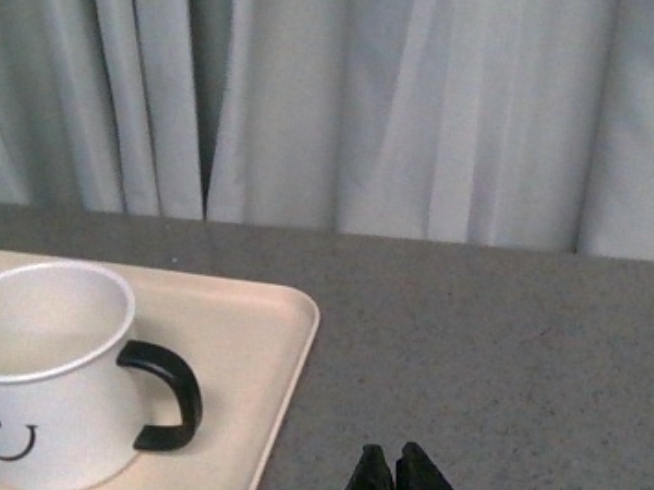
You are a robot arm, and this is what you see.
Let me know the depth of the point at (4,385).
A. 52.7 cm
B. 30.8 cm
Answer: B
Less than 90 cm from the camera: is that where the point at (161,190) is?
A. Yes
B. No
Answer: A
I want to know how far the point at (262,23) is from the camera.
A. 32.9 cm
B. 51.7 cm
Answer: B
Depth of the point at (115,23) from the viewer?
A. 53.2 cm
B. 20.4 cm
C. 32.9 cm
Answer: A
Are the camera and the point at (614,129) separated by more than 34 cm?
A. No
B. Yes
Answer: B
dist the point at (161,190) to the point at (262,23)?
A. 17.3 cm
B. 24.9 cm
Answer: A
